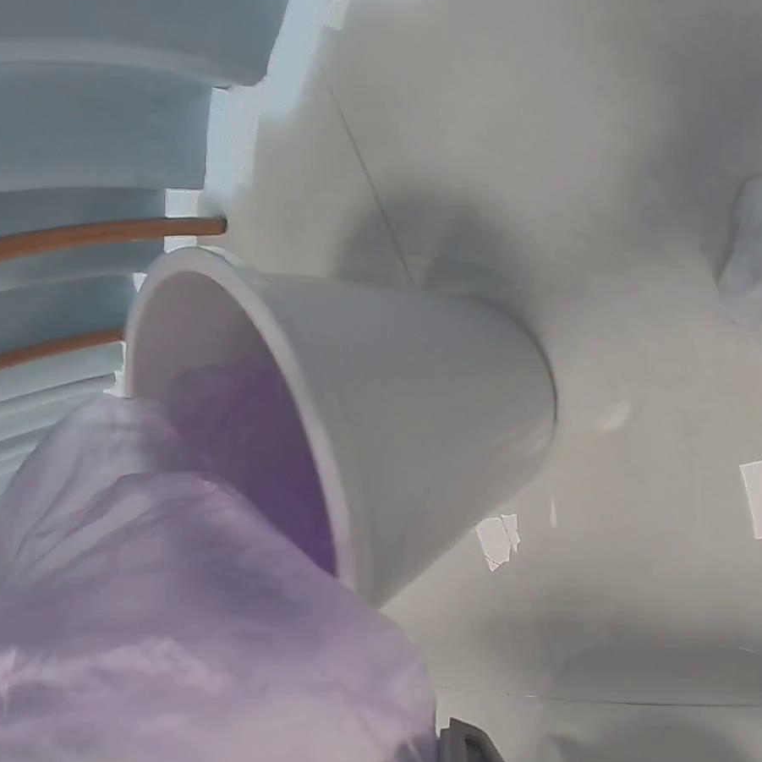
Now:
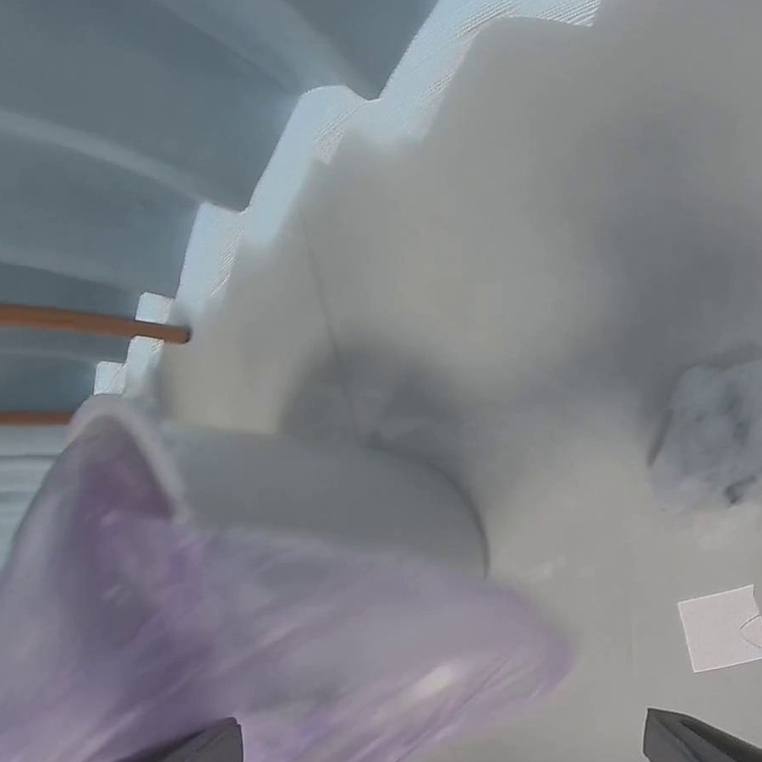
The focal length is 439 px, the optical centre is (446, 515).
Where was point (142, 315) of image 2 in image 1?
[172, 212]
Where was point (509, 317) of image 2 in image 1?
[558, 142]
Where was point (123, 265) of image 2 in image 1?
[145, 164]
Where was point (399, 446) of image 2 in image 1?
[456, 288]
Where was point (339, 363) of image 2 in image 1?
[384, 215]
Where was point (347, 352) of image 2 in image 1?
[391, 202]
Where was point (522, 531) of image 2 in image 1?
[589, 359]
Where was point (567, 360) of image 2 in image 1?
[623, 180]
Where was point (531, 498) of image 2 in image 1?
[597, 324]
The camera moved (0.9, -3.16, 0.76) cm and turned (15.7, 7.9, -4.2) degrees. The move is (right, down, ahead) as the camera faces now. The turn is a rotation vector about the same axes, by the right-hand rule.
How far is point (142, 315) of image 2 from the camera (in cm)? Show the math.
Match in image 1: (172, 212)
Lens distortion: too large to triangulate
Depth ≈ 55.5 cm
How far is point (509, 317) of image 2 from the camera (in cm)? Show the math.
Match in image 1: (558, 142)
Lens distortion: too large to triangulate
Depth ≈ 31.7 cm
